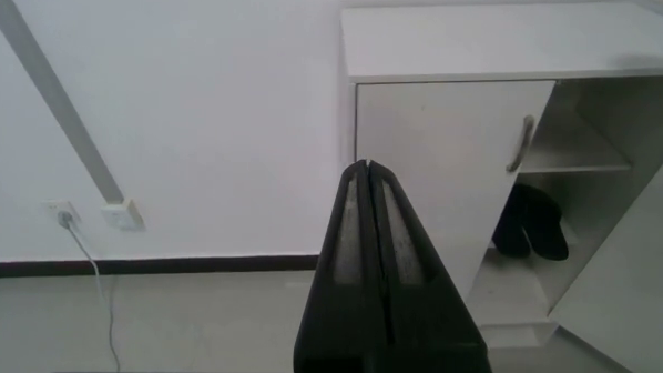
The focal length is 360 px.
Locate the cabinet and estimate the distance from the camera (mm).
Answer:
(506, 40), 444 mm

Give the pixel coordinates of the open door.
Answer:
(639, 273)

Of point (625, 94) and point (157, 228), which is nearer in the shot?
point (625, 94)

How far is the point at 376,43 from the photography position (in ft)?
1.448

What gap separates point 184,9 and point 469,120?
1.558 feet

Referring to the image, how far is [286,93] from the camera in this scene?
2.233 feet

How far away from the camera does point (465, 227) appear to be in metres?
0.554

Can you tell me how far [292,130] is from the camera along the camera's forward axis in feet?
2.410

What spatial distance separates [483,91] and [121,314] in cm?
102.8

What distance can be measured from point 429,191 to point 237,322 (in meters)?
0.680

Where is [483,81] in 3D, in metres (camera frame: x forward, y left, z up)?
(0.389, -0.164, 0.113)

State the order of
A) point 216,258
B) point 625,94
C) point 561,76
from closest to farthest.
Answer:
point 561,76 → point 625,94 → point 216,258

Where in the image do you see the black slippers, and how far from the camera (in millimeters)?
(532, 223), 715 millimeters

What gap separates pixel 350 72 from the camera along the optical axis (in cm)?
38.0

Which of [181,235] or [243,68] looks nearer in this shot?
[243,68]

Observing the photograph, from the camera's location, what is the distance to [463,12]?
1.764 ft

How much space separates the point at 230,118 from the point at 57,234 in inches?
24.51

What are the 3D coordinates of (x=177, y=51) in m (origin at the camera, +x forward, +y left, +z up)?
(0.628, 0.264, 0.231)

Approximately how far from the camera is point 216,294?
0.998m

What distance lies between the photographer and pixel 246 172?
0.810 m
